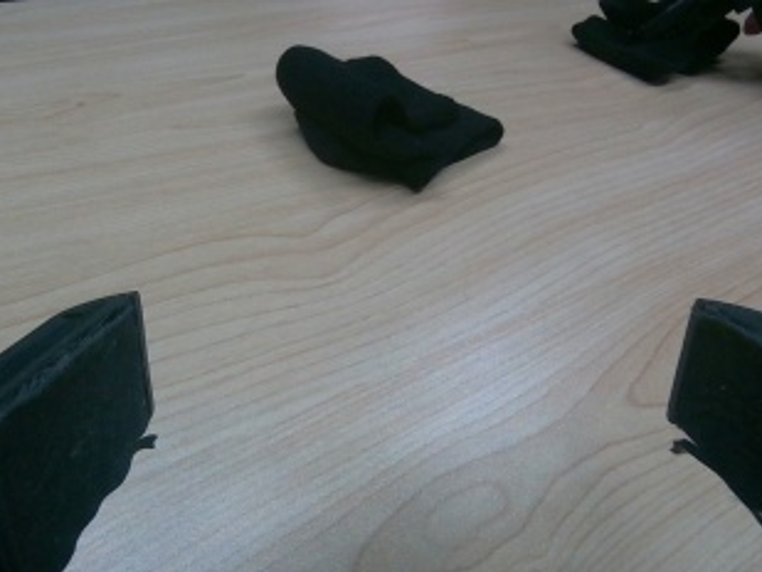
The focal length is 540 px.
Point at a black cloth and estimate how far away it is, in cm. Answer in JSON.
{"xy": [388, 129], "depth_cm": 23.3}
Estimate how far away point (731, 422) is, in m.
0.078
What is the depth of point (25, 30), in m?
0.361
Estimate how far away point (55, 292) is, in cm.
18.2
